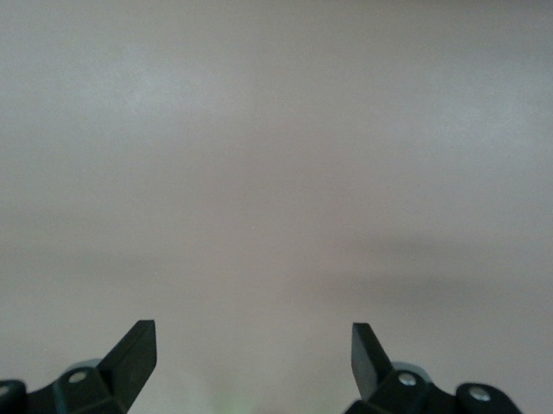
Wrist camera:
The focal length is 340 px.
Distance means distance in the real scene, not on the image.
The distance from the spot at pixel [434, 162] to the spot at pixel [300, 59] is 0.274 metres.
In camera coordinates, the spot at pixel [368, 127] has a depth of 0.542 metres.
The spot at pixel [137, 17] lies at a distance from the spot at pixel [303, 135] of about 0.321 metres.
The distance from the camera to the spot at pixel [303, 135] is 0.547 metres.
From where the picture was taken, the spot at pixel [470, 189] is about 0.553 metres away.
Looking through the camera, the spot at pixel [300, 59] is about 0.527 metres away.
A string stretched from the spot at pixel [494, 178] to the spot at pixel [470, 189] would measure 0.043 metres.
